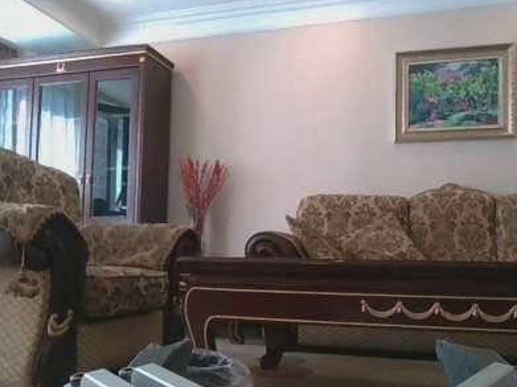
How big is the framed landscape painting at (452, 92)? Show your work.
Real size ≈ 76.0 cm
Edges: (397, 95), (515, 90)
Size in pixels = √((515 − 397)² + (95 − 90)²) = 118 px
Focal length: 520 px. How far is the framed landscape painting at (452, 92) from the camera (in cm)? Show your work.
Depth = focal length × real size / size in pixels = 520 × 76.0 / 118 = 334.9 cm
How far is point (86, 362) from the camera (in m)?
1.86
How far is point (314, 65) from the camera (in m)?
3.78
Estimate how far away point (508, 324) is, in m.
1.44
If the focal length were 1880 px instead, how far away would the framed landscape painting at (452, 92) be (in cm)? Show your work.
Depth = focal length × real size / size in pixels = 1880 × 76.0 / 118 = 1210.8 cm
